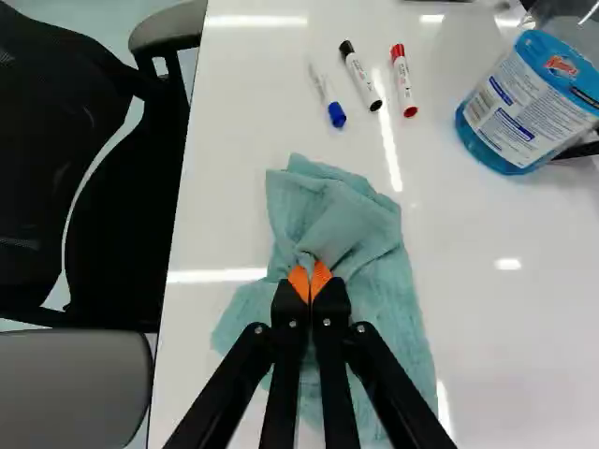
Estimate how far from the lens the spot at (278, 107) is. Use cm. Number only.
28.7

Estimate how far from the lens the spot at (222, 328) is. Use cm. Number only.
18.2

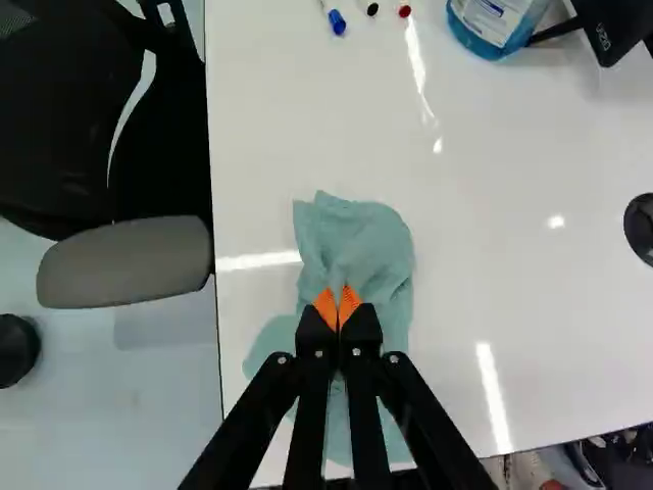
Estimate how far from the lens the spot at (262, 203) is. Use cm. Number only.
28.9

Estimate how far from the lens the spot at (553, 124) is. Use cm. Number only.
28.7

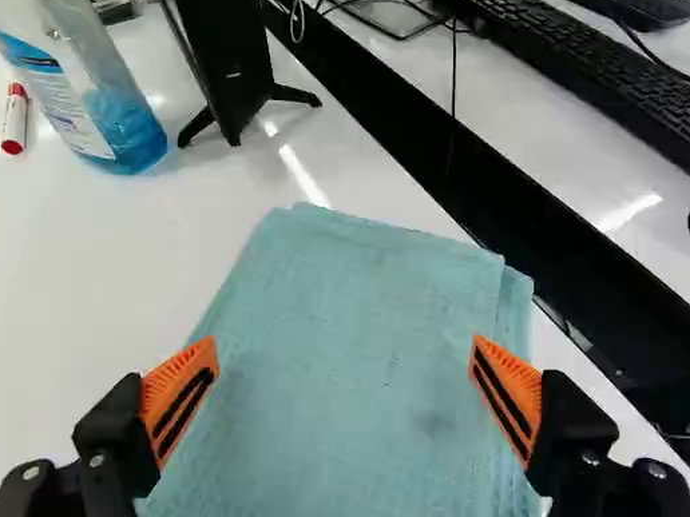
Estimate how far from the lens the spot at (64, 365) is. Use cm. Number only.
19.9

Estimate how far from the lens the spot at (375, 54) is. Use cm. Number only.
41.1

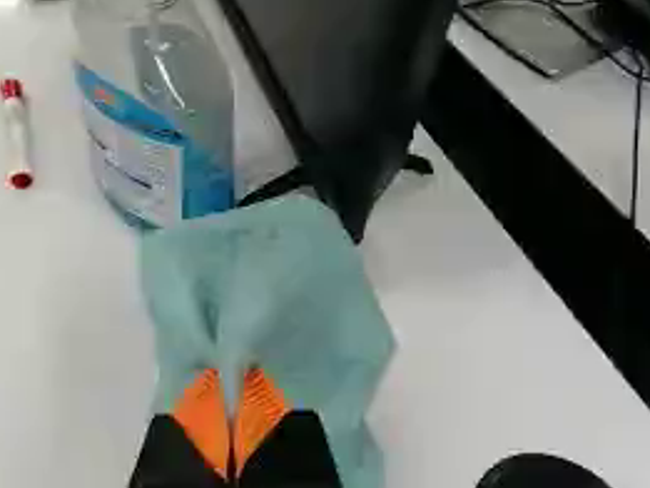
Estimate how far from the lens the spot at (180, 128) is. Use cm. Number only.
32.9

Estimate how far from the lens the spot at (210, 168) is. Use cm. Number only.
36.3

